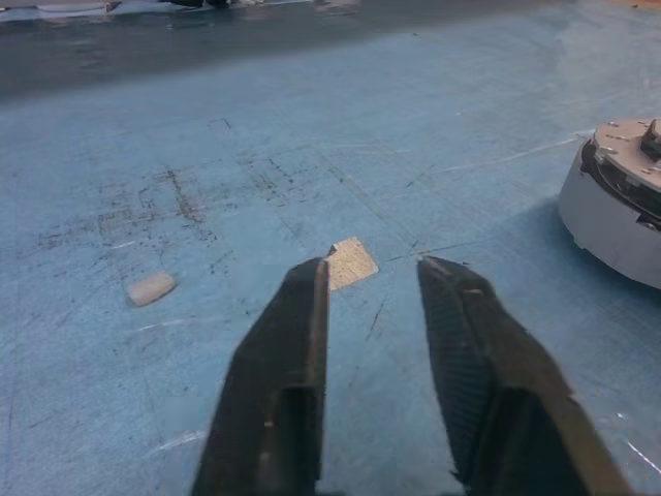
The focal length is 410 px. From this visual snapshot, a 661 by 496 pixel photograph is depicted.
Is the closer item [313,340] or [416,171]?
[313,340]

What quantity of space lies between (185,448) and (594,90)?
0.370 meters

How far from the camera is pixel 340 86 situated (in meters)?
0.332

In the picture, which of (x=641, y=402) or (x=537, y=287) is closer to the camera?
(x=641, y=402)

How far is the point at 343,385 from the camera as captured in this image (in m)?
0.129

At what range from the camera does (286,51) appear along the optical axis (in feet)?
1.338

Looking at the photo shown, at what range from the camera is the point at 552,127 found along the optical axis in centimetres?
27.0

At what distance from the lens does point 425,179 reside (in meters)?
0.224

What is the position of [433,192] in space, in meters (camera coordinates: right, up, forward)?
(0.053, 0.030, 0.214)

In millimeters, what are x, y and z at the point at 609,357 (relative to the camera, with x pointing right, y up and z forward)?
(95, -36, 137)

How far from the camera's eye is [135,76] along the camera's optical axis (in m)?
0.358

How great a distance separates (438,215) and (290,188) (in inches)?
3.06

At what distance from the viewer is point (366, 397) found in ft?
0.415

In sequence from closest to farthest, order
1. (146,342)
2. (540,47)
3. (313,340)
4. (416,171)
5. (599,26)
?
1. (313,340)
2. (146,342)
3. (416,171)
4. (540,47)
5. (599,26)

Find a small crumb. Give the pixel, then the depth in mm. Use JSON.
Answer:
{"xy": [150, 287], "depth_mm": 163}

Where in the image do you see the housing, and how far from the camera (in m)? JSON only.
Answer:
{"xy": [620, 207], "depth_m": 0.148}

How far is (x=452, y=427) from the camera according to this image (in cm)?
7.0

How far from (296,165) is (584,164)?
142mm

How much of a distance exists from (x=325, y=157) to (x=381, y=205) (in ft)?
0.186
